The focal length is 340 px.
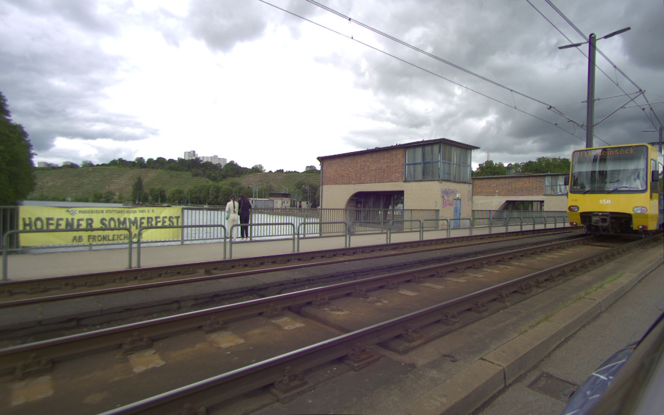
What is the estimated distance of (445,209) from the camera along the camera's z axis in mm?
21410

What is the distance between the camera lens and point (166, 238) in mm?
10797

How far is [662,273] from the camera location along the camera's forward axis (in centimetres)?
759

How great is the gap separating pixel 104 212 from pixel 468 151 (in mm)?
21236

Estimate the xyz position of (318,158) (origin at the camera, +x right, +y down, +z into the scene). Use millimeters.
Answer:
(-840, -3895, 30694)

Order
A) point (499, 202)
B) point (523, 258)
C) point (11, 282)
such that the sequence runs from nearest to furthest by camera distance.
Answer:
1. point (11, 282)
2. point (523, 258)
3. point (499, 202)

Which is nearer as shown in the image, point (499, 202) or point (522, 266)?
point (522, 266)

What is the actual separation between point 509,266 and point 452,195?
48.4 ft

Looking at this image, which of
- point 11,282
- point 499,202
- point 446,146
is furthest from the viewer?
point 499,202

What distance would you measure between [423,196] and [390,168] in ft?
11.0

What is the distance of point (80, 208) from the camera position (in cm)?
945

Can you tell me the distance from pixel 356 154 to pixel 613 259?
1936 cm

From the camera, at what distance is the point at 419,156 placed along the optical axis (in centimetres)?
2260

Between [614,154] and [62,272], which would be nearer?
[62,272]

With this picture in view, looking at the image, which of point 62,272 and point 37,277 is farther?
point 62,272

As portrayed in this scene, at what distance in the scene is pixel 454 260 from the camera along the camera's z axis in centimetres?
815

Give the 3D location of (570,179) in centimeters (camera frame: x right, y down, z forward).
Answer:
(979, -94, 1381)

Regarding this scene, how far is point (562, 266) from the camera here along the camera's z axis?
23.0 ft

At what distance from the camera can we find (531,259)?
28.8 feet

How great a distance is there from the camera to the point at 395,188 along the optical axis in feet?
78.7

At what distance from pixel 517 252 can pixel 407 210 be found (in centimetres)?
1391

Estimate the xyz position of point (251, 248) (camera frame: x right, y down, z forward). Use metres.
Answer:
(-2.41, 1.37, 10.87)

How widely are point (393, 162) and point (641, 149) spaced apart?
13617 mm
